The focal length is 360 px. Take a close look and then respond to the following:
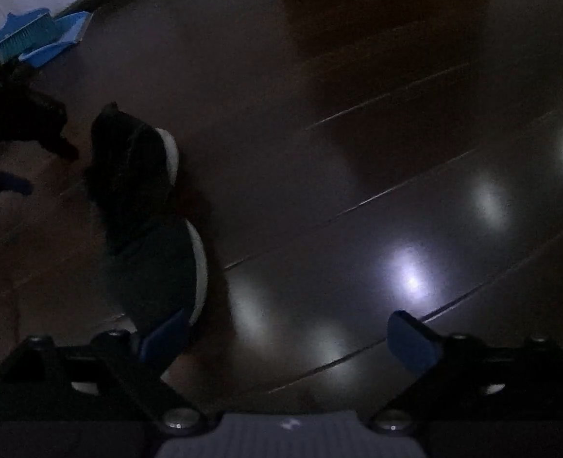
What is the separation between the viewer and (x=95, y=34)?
28.43 inches

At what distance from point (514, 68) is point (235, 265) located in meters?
0.38

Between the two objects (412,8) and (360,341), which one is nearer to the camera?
(360,341)

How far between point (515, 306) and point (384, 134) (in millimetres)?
196

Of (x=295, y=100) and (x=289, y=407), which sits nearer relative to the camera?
(x=289, y=407)

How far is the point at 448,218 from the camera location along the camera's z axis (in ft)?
0.90

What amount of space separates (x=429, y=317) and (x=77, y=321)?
1.073 ft

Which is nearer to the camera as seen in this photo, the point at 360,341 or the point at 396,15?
the point at 360,341

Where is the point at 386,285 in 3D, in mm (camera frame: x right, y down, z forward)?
(78, 42, 263)

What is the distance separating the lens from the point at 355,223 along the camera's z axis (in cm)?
29.6

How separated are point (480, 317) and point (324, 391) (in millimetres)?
125

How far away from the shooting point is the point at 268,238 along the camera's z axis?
31.1 cm

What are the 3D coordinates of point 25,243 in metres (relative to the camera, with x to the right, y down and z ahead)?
(-0.348, 0.018, 0.410)

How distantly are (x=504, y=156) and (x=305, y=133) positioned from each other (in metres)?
0.20

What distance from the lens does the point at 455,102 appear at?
329 millimetres

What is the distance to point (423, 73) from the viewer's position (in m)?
0.36

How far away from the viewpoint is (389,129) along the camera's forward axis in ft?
1.10

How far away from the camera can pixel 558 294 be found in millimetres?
219

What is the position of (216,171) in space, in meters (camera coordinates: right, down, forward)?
(-0.065, -0.058, 0.365)

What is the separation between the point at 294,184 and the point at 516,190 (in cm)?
20.0

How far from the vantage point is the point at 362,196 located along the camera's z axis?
1.006ft
